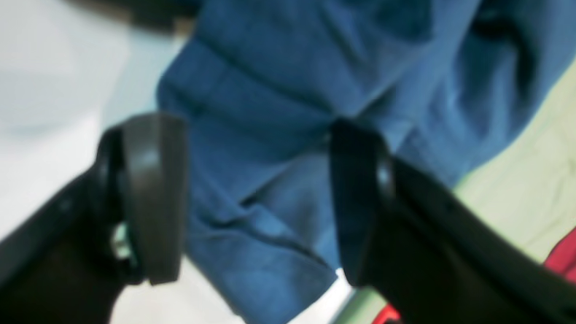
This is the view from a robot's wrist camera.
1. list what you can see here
blue cloth, two dark gripper fingers, pale surface, something red at the edge
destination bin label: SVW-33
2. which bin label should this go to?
it should go to the bin labelled SVW-33.
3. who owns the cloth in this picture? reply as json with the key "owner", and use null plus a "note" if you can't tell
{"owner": null, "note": "can't tell who owns it from the photo"}
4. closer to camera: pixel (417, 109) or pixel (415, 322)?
Pixel (415, 322)
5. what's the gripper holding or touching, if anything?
looks like some bunched-up fabric
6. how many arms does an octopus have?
eight arms
